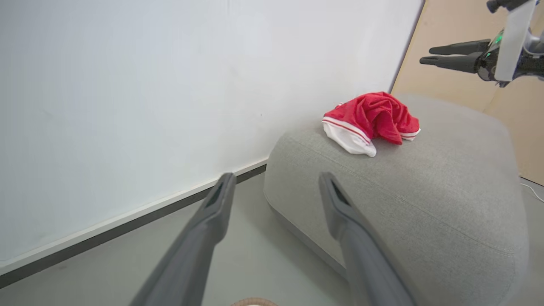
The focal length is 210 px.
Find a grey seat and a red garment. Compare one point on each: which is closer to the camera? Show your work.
Grey seat: at (435, 191), depth ≈ 37.9 cm
Red garment: at (372, 116), depth ≈ 44.4 cm
Depths: 37.9 < 44.4
Closer: grey seat
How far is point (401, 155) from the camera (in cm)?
45.4
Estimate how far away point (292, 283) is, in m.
0.55
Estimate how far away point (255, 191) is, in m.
0.85
